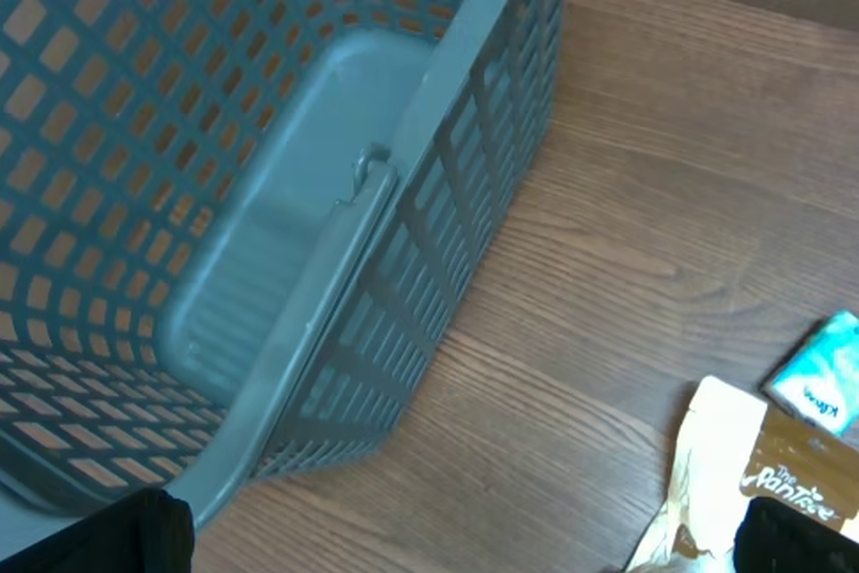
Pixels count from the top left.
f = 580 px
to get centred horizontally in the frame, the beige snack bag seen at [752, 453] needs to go left.
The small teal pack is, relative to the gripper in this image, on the right.
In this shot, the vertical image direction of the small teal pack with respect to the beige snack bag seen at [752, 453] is up.
